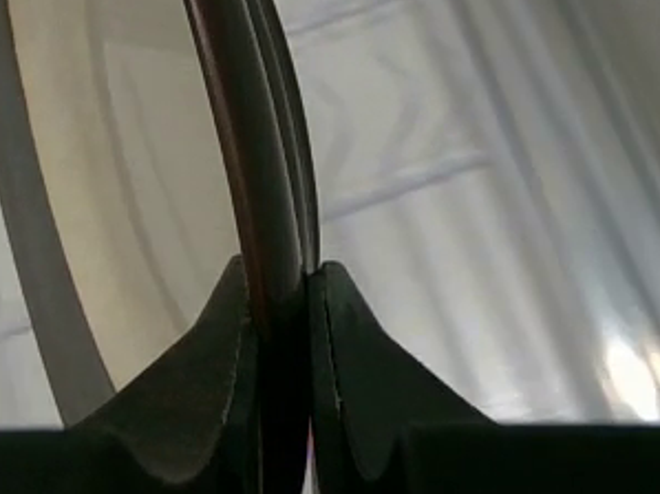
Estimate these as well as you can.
1. Which of the spot at [427, 179] and the spot at [69, 36] is at the front, depth-wise?
the spot at [69, 36]
2. How far would I have to move to get from the spot at [378, 398] to the spot at [493, 124] in a straight line?
0.391 m
3. How far does the camera sit from the spot at [310, 18]?
0.482 m
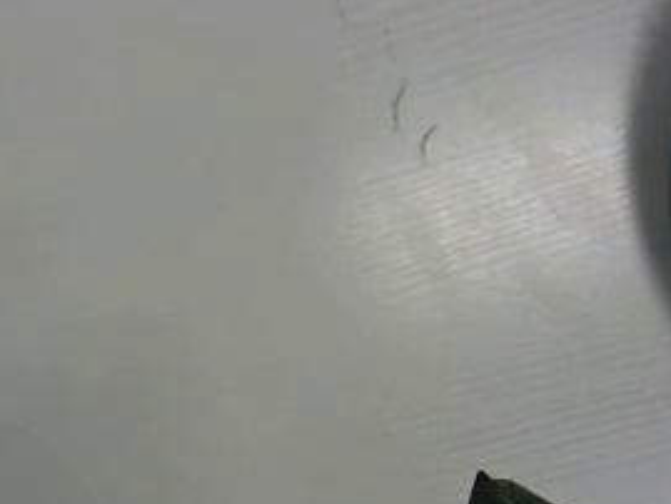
4. How far would I have to move to get from the spot at [265, 283] to the spot at [165, 103] in a straight line?
0.074 m
5. How far does the camera sit from the spot at [165, 103]?
0.357 m
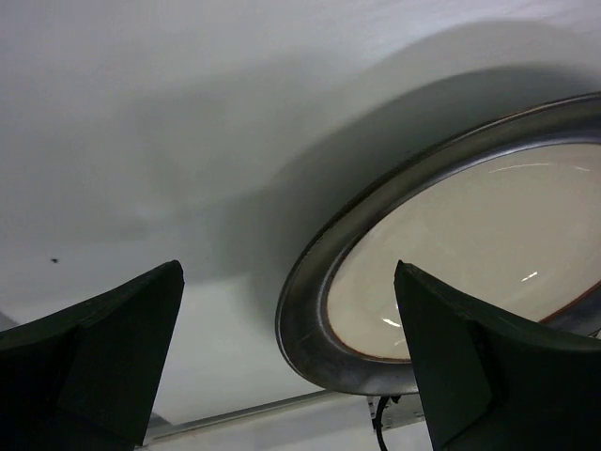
6. How far would I have to move to get from the spot at [96, 94] to the spot at [231, 33] in a straight line?
0.048 m
7. How far does the camera sit from the spot at [96, 94]?
0.118 m
